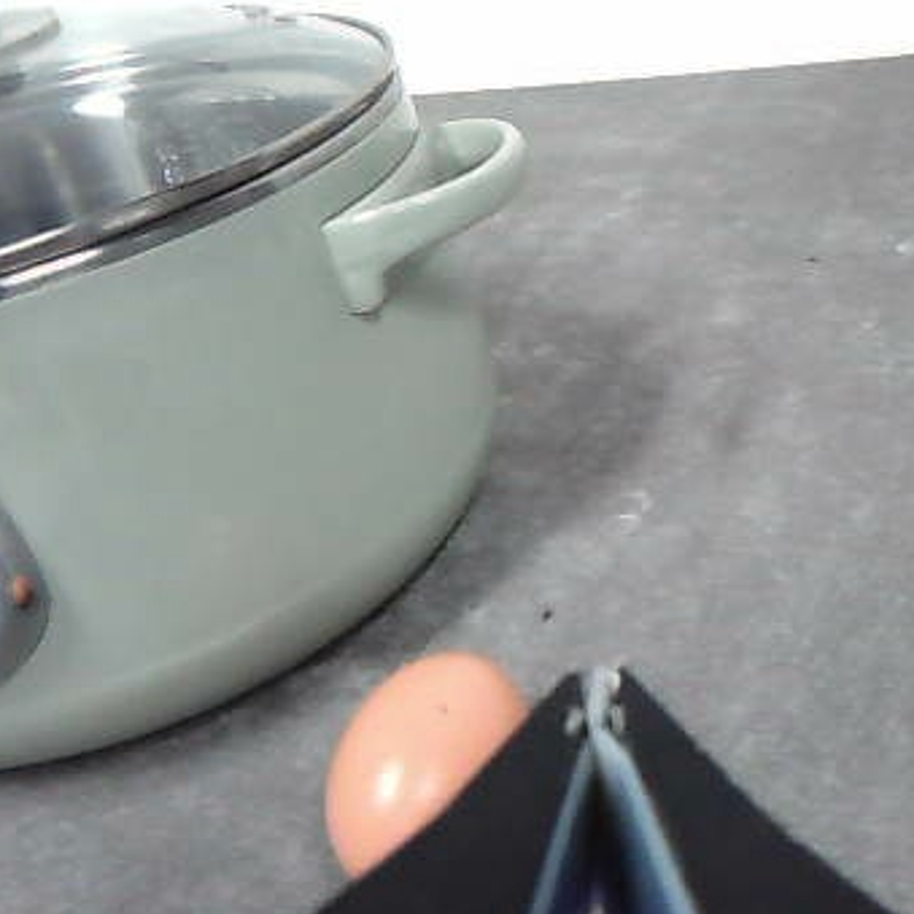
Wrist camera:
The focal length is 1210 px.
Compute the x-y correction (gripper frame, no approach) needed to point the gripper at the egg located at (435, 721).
I'd say 3 cm left and 7 cm down.
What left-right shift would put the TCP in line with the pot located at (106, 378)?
11 cm left.
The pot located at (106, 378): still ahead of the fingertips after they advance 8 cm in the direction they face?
Yep.
